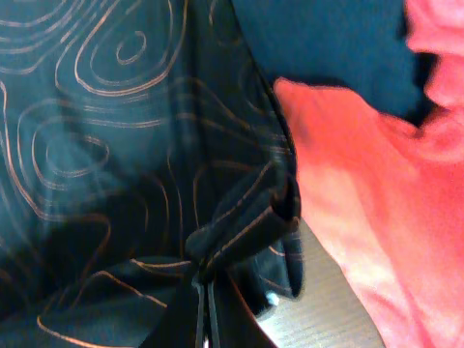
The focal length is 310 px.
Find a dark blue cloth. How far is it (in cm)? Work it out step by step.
Location: (322, 48)
Endpoints: (255, 59), (417, 59)
Size in the image = 417 - 255 = 162 px
Real size ≈ 9.8 cm
Depth = focal length × real size / size in the image = 310 × 9.8 / 162 = 18.8 cm
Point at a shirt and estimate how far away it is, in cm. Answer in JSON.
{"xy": [43, 145], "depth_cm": 22.9}
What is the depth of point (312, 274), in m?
0.214
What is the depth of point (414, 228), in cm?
17.2
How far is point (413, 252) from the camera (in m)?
0.172
